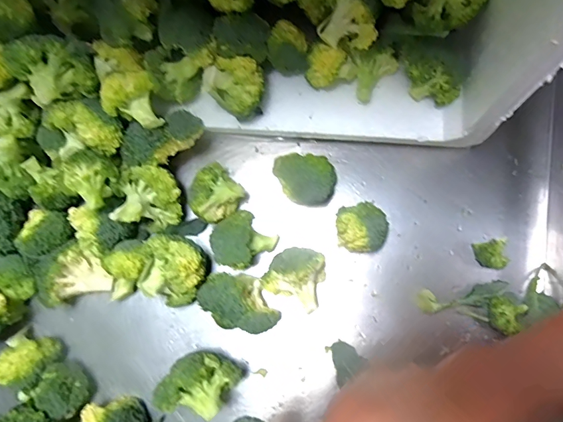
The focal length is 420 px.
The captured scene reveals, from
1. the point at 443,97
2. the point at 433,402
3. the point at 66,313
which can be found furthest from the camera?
the point at 66,313

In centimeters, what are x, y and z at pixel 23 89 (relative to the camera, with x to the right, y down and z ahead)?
(-22.6, -10.8, 39.1)

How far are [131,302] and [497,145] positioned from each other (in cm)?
40.9

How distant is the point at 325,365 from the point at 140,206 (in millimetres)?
229

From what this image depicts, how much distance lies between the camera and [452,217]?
41.6cm

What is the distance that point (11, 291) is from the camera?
1.366 ft

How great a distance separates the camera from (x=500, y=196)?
0.42 metres

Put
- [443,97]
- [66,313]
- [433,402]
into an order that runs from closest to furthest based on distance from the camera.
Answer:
[433,402], [443,97], [66,313]

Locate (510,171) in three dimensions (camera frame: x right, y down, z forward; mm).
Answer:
(243, -42, 425)

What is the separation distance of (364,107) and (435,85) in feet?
0.23

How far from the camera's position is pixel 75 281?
41.7 cm

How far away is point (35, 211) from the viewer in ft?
1.40

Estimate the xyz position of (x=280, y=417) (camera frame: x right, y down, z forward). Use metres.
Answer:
(0.000, 0.193, 0.392)

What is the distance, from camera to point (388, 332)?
397mm

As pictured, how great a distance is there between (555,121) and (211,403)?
0.43 metres

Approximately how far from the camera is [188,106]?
0.42 metres

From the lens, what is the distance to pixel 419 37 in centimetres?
37.3

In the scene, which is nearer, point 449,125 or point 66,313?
point 449,125

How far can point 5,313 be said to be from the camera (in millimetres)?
402

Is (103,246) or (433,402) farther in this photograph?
(103,246)

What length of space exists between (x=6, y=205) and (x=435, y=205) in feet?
1.39

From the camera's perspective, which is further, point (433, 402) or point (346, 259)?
point (346, 259)

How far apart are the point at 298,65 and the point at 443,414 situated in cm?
31.9
